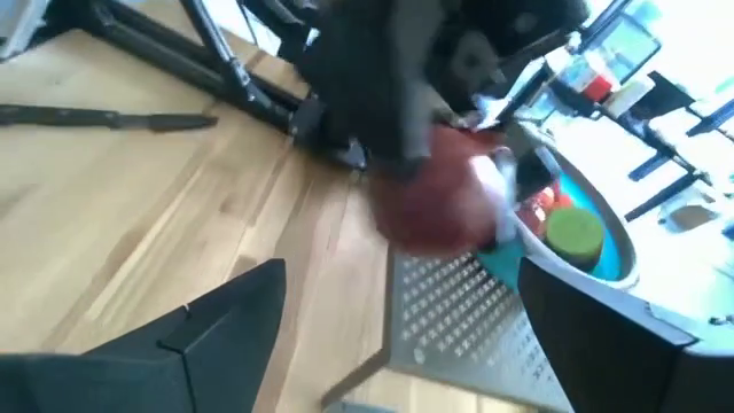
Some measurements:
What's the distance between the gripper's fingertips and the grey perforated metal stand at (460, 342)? around 21.3 centimeters
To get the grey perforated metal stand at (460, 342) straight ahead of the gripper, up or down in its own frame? down
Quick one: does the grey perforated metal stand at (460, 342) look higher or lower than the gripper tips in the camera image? lower
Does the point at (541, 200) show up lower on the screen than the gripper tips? no
